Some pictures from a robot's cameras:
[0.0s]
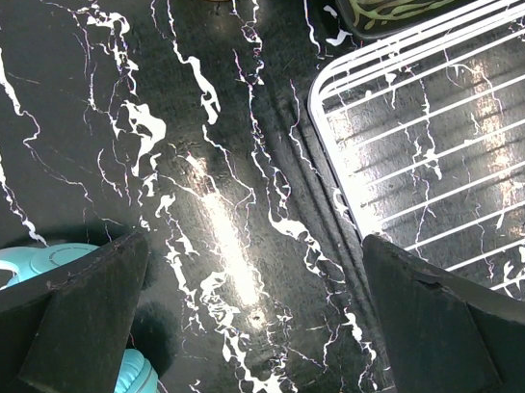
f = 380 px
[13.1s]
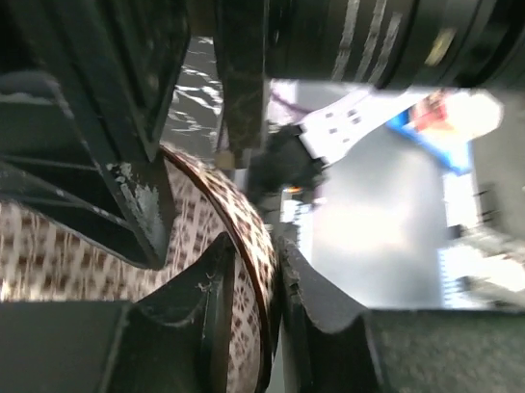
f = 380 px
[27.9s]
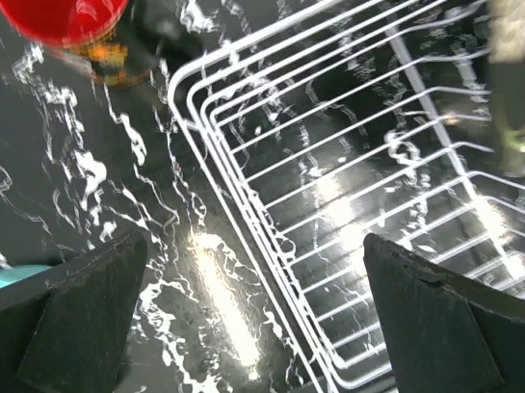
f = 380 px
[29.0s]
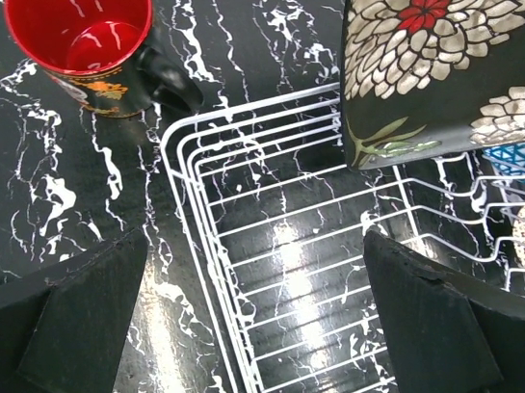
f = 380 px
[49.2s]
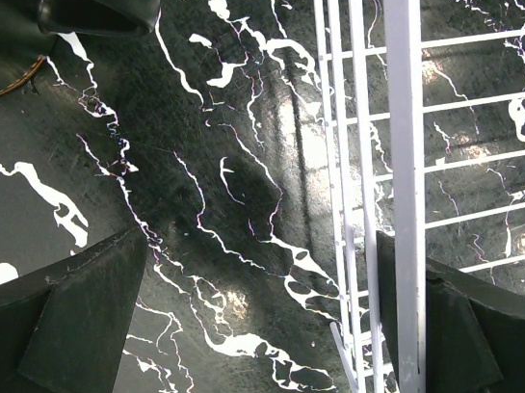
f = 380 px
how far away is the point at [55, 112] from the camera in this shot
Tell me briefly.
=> The point at [55, 112] is at a depth of 7.2 inches.
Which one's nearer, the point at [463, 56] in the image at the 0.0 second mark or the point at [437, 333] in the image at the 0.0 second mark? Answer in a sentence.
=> When the point at [463, 56] in the image at the 0.0 second mark and the point at [437, 333] in the image at the 0.0 second mark are compared by distance to the camera, the closer is the point at [437, 333] in the image at the 0.0 second mark.
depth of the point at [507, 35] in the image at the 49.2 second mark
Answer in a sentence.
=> The depth of the point at [507, 35] in the image at the 49.2 second mark is 8.2 inches.
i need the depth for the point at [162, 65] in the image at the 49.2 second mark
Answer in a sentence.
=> The range from the camera to the point at [162, 65] in the image at the 49.2 second mark is 7.3 inches.
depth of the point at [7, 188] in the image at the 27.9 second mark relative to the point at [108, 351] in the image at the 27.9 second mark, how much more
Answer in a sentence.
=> The point at [7, 188] in the image at the 27.9 second mark is more remote from the camera than the point at [108, 351] in the image at the 27.9 second mark by 10.5 inches.
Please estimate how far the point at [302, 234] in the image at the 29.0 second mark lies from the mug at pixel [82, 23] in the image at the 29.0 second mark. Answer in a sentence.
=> Measured point to point, the point at [302, 234] in the image at the 29.0 second mark and the mug at pixel [82, 23] in the image at the 29.0 second mark are 11.7 inches apart.
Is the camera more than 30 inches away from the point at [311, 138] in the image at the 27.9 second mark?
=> No.
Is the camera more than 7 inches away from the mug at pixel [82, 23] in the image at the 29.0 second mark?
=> Yes.
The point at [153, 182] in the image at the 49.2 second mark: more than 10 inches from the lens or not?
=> No.
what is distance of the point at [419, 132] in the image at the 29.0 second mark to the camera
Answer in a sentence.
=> The depth of the point at [419, 132] in the image at the 29.0 second mark is 11.3 inches.
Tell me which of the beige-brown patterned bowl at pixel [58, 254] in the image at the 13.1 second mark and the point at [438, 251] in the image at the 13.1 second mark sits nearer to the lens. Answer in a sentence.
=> Between the beige-brown patterned bowl at pixel [58, 254] in the image at the 13.1 second mark and the point at [438, 251] in the image at the 13.1 second mark, the one closer to the camera is the beige-brown patterned bowl at pixel [58, 254] in the image at the 13.1 second mark.
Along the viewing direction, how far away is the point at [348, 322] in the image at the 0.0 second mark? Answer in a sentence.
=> The distance between the lens and the point at [348, 322] in the image at the 0.0 second mark is 13.0 inches.
